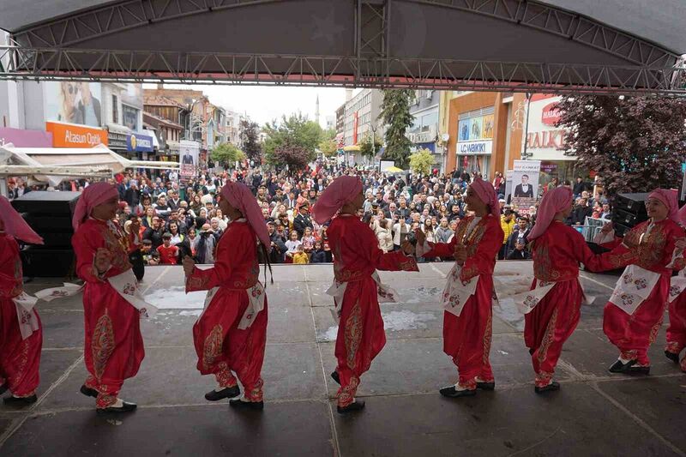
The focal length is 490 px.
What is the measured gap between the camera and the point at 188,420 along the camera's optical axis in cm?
332

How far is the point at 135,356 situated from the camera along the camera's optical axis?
3.41 metres

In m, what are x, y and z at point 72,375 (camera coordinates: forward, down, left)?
(4.04, 1.21, 2.22)

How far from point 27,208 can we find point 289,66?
14.0 ft

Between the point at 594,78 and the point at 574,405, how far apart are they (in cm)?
603

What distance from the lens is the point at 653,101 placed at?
37.3 feet

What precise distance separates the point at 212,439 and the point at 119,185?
14.8 metres

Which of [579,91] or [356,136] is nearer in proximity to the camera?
[579,91]

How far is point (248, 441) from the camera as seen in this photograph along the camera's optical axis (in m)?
3.07

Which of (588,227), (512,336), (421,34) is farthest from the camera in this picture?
(588,227)

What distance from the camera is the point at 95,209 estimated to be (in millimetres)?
3273

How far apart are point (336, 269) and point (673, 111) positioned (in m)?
11.4

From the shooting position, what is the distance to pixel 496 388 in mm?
3857

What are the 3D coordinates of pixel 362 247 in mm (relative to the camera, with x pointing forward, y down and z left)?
(3330, 128, -131)

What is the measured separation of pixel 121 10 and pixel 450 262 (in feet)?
21.3

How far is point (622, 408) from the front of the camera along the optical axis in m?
3.57

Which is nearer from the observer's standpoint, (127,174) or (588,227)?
(588,227)

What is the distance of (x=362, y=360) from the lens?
342cm

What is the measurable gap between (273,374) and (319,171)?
33.4 meters

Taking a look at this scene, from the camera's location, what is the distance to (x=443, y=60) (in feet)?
24.2

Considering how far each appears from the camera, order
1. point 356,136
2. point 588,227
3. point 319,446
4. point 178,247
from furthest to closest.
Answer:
point 356,136, point 588,227, point 178,247, point 319,446

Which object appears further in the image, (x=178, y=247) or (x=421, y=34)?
(x=178, y=247)

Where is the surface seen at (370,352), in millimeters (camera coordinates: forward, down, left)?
(3426, 867, -188)
